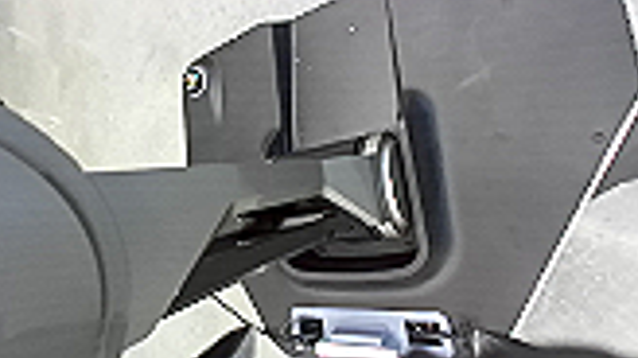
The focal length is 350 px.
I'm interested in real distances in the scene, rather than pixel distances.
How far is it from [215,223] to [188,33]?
39.74 inches

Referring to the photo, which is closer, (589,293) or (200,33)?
(589,293)

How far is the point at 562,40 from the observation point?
357 mm

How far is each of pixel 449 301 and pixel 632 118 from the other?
249 millimetres

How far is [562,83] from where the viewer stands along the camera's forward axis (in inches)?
13.96

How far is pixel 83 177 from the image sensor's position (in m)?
0.122

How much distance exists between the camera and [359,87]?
515mm

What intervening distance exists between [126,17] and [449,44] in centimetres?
114.6

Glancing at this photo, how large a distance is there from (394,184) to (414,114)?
10.6cm

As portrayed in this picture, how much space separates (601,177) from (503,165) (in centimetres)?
8.4

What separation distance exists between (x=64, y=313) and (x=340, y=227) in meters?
0.247

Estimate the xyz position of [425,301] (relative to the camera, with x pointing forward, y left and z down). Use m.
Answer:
(0.402, -0.123, 0.141)

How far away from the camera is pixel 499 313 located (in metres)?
0.367

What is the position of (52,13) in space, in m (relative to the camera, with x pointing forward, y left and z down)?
(1.362, 1.039, -0.647)

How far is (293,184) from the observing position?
0.844 feet

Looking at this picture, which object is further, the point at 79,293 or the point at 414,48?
the point at 414,48

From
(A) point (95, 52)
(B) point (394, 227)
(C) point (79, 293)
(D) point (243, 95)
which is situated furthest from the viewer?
(A) point (95, 52)

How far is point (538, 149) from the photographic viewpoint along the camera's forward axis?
1.181ft

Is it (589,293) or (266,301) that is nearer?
(266,301)

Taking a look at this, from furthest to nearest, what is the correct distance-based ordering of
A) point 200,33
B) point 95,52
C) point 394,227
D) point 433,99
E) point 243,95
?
1. point 95,52
2. point 200,33
3. point 243,95
4. point 433,99
5. point 394,227

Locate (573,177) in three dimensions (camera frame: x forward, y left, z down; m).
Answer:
(0.343, -0.249, -0.002)

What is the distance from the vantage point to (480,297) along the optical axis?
37.5cm

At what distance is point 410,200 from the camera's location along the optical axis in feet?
1.274
